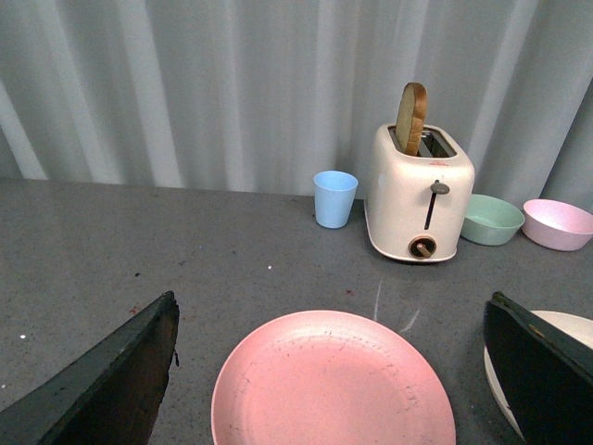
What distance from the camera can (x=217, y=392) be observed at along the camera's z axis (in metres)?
0.355

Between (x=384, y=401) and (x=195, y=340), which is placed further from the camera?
(x=195, y=340)

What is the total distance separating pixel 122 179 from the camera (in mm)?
805

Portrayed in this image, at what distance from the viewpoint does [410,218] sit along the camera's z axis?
53.3cm

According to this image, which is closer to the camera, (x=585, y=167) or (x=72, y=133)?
(x=585, y=167)

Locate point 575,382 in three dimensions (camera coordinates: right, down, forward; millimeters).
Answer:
(54, 30, 71)

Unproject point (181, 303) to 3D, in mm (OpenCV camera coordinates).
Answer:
(-154, 101, 494)

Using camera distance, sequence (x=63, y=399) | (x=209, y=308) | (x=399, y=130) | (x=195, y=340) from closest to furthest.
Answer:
(x=63, y=399) → (x=195, y=340) → (x=209, y=308) → (x=399, y=130)

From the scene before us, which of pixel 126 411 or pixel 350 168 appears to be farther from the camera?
pixel 350 168

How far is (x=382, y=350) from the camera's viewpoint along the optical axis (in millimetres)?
426

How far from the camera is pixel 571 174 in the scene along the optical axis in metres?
0.698

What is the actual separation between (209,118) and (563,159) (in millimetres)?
688

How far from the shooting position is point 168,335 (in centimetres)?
9.1

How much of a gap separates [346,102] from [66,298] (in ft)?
1.823

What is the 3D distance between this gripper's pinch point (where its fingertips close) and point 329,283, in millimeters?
443

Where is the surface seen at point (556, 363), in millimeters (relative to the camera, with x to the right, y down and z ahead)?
(53, 28, 75)

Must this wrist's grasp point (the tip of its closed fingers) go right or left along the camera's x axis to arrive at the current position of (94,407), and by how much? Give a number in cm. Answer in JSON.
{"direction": "left", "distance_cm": 4.4}

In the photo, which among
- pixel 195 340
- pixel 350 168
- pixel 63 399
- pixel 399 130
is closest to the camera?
pixel 63 399

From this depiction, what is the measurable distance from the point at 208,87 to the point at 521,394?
0.710 meters

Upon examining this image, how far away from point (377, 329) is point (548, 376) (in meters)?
0.372

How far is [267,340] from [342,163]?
43.6 cm

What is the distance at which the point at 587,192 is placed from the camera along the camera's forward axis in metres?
0.697

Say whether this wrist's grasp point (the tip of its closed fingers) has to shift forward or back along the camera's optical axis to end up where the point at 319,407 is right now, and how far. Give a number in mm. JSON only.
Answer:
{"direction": "forward", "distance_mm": 269}

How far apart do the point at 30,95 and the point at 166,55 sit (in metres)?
0.300

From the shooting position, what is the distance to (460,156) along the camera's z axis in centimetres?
53.3

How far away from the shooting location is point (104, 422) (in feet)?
0.218

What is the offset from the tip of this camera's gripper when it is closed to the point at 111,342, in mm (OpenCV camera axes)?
(-47, 2, -26)
